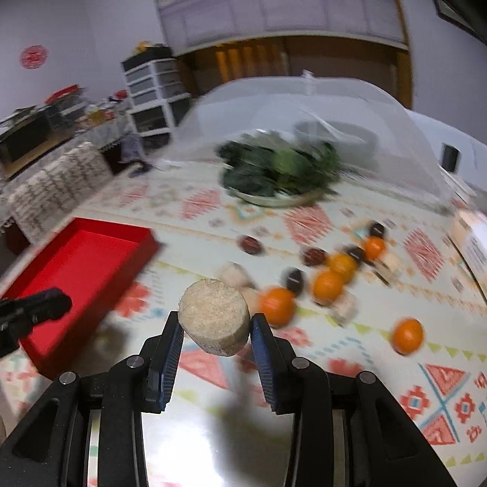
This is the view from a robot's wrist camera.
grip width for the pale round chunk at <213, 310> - 38 mm
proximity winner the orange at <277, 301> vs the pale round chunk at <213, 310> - the pale round chunk
